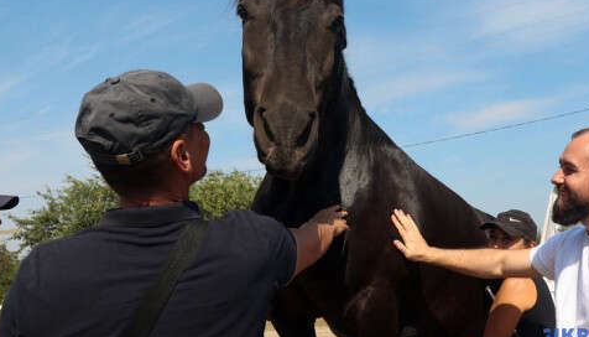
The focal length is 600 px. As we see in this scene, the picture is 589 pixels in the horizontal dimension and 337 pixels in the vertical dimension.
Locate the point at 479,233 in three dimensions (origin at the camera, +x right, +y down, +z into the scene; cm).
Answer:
(124, 44, 400)

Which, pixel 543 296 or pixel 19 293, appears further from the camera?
pixel 543 296

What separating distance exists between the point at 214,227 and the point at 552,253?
1.89 metres

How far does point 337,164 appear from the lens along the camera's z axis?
3204 mm

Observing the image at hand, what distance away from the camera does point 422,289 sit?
329 cm

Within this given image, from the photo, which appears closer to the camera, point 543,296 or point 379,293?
point 379,293

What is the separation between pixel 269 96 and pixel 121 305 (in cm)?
134

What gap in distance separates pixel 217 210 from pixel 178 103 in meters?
23.2

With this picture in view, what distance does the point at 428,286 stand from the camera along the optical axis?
332 cm

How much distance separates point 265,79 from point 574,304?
5.44 feet

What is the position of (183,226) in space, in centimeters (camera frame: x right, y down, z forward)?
(-31, 16, 173)

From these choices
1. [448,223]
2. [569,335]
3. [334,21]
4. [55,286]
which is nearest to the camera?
[55,286]

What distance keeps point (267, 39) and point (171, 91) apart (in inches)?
47.8

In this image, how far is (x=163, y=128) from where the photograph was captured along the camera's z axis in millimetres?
1712

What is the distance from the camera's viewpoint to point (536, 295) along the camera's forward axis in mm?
3808

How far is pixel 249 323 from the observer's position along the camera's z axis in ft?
5.66

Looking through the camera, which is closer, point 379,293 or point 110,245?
point 110,245

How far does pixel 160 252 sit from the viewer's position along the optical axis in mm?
1641

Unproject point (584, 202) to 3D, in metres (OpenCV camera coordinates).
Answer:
(1.20, 0.14, 2.46)

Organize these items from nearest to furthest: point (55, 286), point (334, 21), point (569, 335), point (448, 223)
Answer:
point (55, 286) → point (569, 335) → point (334, 21) → point (448, 223)

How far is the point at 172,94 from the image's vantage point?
5.81ft

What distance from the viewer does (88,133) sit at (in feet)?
5.53

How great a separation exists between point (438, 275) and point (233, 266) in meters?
2.01
